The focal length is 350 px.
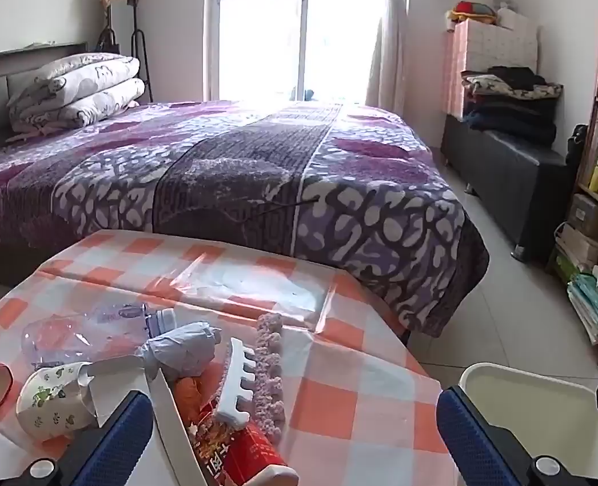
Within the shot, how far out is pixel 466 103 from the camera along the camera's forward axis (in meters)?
1.66

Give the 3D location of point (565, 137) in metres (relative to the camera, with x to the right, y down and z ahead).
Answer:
(1.309, -0.585, 1.328)

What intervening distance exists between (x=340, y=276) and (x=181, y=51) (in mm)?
2642

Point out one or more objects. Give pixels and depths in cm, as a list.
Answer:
- trash (165,398): 25.2 cm

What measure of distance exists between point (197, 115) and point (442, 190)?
44.17 inches

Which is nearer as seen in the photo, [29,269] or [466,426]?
[466,426]

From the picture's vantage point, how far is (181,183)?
1.976 ft

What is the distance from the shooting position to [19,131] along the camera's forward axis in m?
1.42

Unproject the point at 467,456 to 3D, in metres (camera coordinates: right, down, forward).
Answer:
(0.048, 0.057, 0.076)

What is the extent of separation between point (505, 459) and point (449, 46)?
8.248 feet

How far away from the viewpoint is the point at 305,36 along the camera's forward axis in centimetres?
228.5

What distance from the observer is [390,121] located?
4.396 ft

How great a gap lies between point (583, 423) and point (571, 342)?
2.035 ft

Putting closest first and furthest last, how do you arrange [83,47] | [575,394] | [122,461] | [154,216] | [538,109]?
[122,461] → [575,394] → [154,216] → [538,109] → [83,47]

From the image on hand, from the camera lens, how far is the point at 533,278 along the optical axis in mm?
1048

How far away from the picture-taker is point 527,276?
1.05m

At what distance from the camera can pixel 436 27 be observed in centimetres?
200.5

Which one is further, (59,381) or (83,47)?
(83,47)
